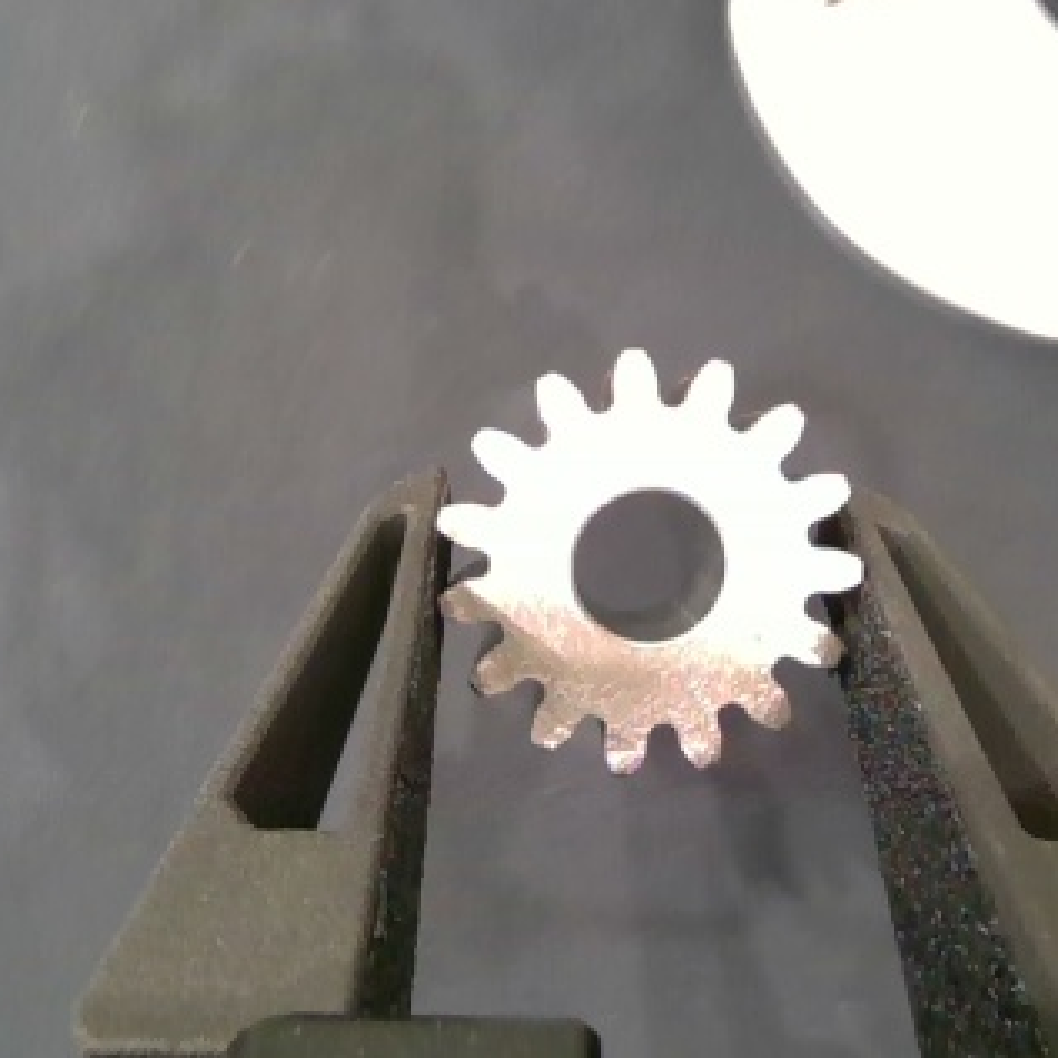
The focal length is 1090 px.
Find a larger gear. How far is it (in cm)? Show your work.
Pixel: (645, 445)
Endpoints: (632, 351), (664, 720)
Size in the image = √((664 − 632)² + (720 − 351)²) = 370 px
Physical size ≈ 3.7 cm
Depth = focal length × physical size / size in the image = 1090 × 3.7 / 370 = 10.9 cm
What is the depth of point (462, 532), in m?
0.11
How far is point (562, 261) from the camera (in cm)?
20.6
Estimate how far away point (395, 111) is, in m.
0.21
